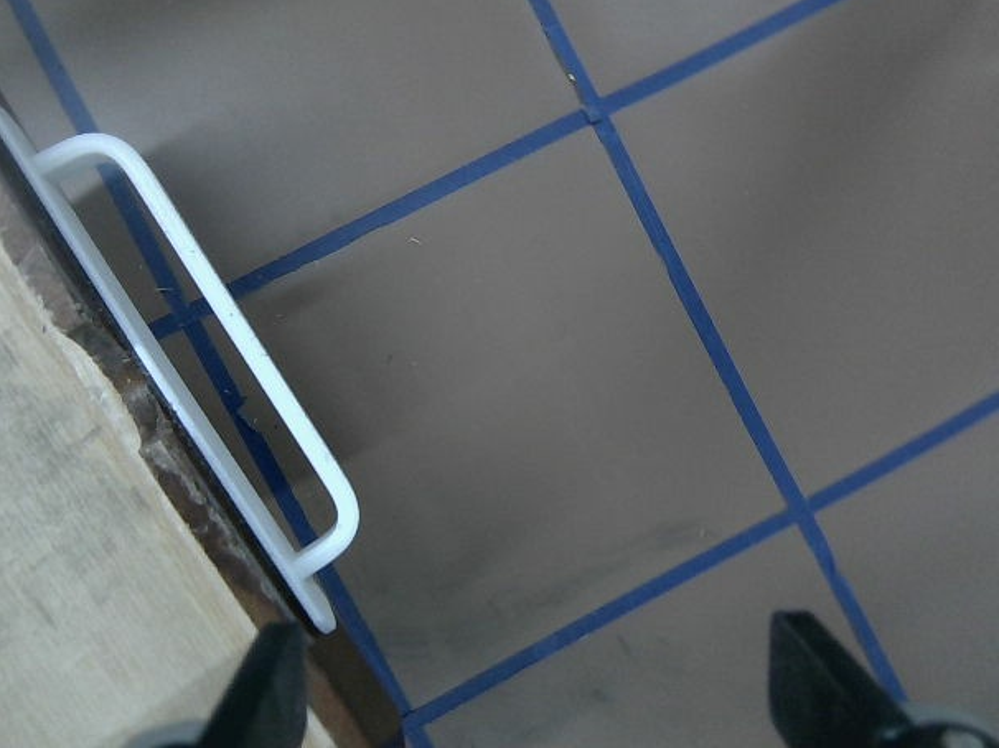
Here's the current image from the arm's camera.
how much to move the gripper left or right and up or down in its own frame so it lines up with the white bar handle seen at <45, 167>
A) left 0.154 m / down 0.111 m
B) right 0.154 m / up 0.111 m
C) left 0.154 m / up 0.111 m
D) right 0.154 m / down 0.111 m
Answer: C
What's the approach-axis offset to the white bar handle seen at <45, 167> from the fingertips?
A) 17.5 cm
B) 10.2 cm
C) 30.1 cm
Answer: B
